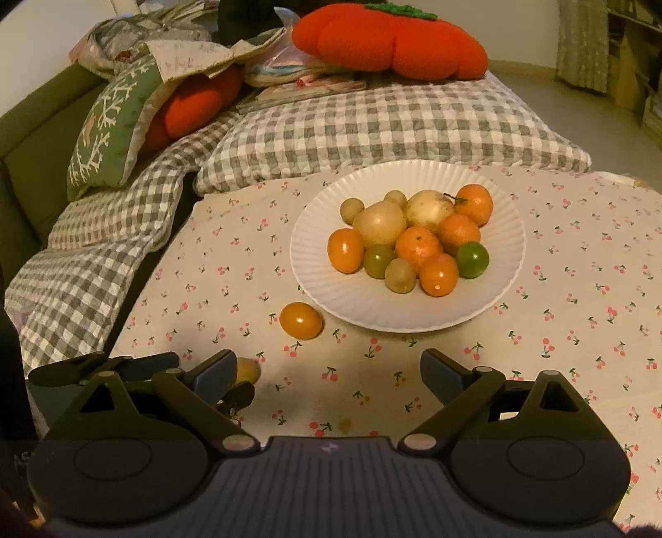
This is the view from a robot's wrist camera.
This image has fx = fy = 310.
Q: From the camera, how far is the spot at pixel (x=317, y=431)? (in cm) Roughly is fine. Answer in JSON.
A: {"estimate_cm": 21}
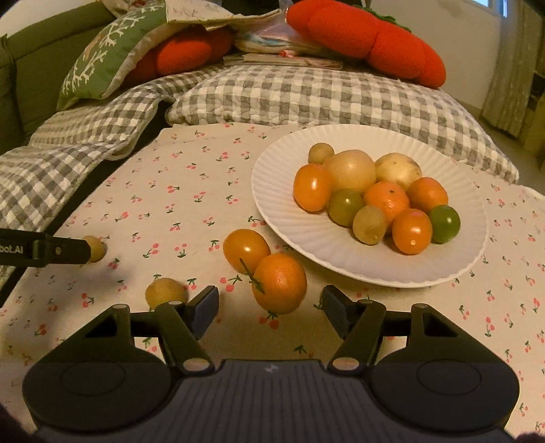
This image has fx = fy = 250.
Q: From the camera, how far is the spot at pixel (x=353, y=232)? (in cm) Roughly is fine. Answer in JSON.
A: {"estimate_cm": 19}
